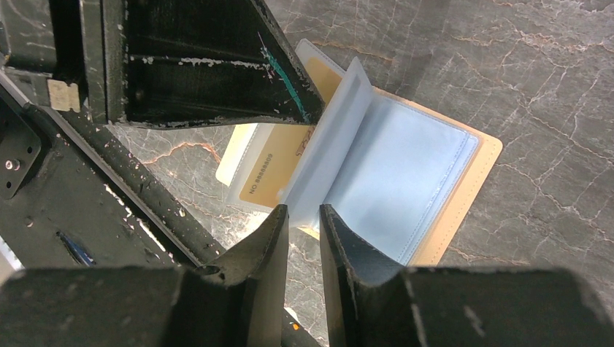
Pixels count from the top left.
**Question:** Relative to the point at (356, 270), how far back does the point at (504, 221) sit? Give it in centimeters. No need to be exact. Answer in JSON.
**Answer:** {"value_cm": 11}

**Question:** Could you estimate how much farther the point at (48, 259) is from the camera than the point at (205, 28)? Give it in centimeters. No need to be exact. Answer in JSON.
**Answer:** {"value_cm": 17}

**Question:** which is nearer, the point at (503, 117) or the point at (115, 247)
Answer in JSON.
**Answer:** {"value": "point at (503, 117)"}

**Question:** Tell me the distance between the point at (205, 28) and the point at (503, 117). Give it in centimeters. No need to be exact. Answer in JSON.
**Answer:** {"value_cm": 17}

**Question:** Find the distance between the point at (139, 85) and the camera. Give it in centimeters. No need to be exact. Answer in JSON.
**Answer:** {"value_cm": 11}

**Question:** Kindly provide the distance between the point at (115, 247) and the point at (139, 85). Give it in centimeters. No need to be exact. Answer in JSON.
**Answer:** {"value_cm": 20}

